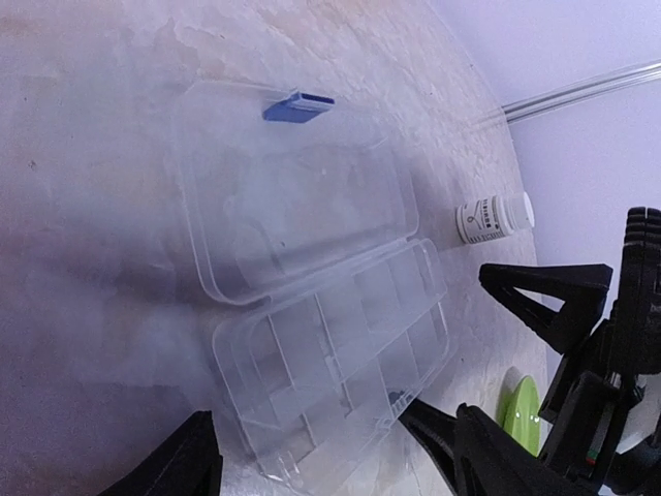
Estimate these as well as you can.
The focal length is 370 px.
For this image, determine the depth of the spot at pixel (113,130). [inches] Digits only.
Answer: 3.6
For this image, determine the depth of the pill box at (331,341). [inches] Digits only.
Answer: 5.7
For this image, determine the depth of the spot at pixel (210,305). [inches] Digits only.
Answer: 4.3
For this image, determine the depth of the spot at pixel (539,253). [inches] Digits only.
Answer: 25.5
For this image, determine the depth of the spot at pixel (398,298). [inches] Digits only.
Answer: 7.5
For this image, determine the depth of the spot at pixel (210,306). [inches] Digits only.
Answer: 4.3
